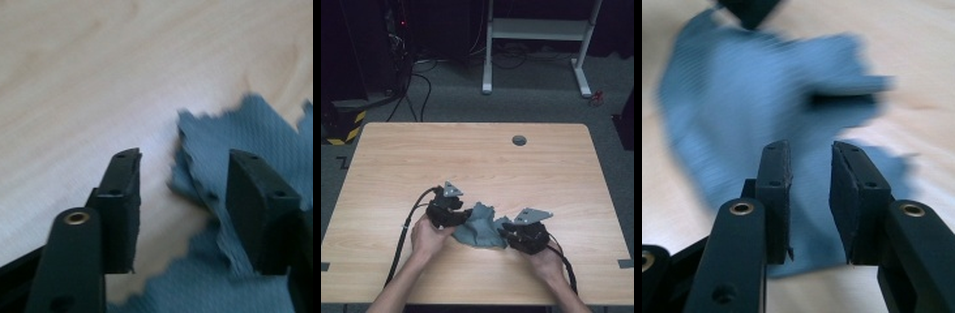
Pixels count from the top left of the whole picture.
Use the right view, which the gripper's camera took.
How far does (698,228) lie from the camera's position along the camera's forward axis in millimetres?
126

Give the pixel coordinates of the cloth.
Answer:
(753,84)

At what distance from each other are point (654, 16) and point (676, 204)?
0.549 ft

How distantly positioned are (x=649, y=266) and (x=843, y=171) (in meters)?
0.055

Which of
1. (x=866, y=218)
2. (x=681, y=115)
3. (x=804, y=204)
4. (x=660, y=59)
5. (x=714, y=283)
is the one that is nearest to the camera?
(x=714, y=283)

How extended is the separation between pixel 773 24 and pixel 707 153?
13.1 centimetres

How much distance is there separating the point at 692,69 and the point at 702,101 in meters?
0.035

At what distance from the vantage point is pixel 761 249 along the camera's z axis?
5.5 centimetres

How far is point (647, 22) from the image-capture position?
0.213 m

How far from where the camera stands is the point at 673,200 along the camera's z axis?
13.5 cm

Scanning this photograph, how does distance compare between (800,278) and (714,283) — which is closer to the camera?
(714,283)

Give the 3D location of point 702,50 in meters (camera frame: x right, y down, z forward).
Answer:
(-0.058, -0.064, 0.167)

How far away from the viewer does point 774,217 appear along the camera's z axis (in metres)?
0.072

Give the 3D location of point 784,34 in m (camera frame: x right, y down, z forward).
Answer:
(-0.010, -0.088, 0.203)

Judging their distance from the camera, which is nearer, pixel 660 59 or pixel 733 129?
pixel 733 129

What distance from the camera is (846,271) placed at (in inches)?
4.64

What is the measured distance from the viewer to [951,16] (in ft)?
0.702

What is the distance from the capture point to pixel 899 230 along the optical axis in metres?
0.063
